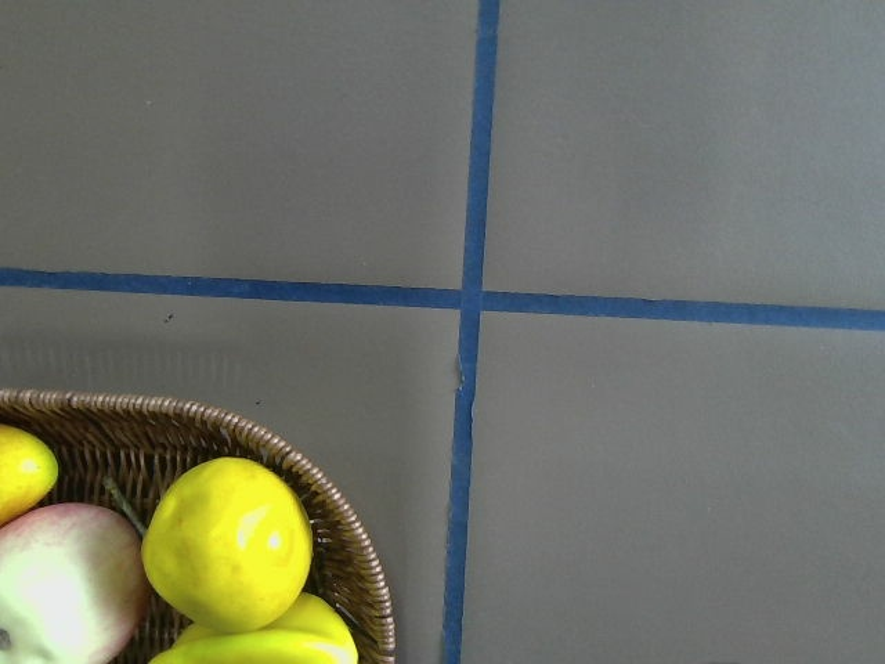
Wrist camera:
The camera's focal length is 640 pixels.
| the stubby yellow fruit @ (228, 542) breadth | 7 cm. |
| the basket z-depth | 33 cm. |
